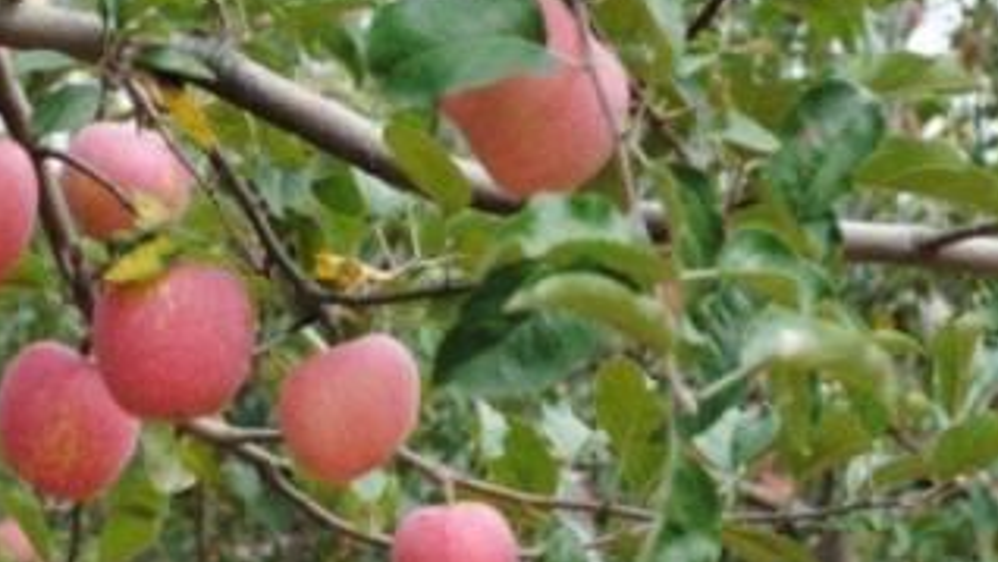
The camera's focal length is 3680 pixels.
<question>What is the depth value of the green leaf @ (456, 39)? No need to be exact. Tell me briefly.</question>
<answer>I'd estimate 164 cm.</answer>
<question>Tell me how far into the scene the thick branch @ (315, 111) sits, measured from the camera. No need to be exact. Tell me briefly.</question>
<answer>Maybe 195 cm.</answer>
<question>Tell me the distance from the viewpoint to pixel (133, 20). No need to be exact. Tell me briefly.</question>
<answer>That's 196 cm.</answer>
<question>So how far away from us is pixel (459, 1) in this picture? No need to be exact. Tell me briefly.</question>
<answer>Close to 165 cm.</answer>
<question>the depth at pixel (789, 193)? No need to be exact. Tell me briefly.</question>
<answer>Roughly 168 cm.</answer>
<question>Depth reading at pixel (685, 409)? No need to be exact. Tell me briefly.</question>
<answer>It's 151 cm away.</answer>
